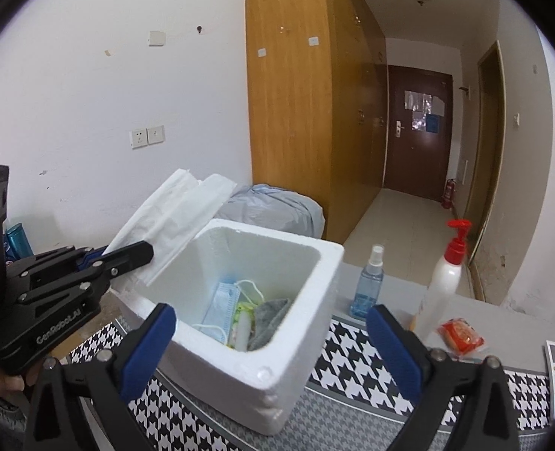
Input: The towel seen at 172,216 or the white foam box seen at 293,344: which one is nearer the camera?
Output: the white foam box
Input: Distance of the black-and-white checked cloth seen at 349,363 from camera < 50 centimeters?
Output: yes
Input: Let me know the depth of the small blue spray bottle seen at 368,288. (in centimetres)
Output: roughly 30.9 centimeters
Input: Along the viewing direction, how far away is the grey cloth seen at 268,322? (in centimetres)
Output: roughly 25.3 centimeters
